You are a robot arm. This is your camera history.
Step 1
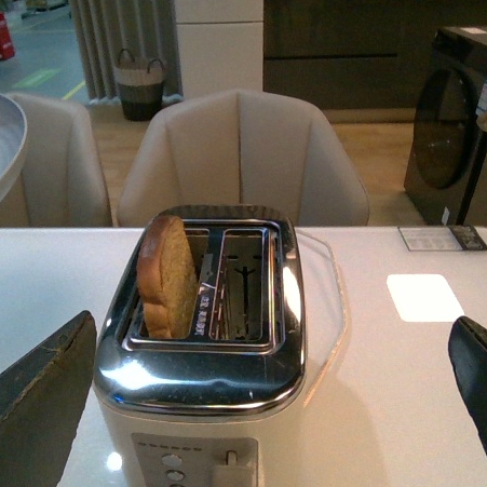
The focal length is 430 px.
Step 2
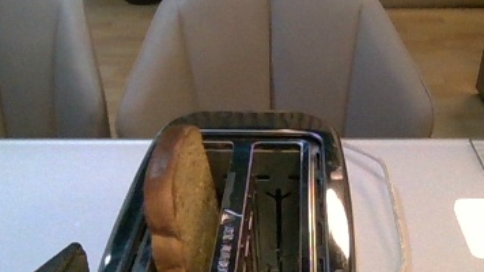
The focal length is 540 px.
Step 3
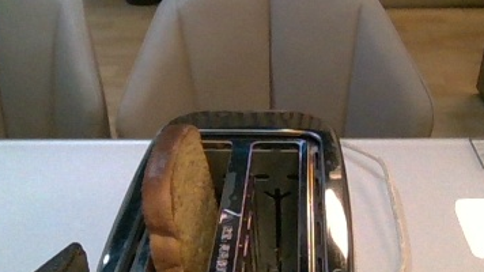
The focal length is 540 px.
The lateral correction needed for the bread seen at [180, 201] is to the left.
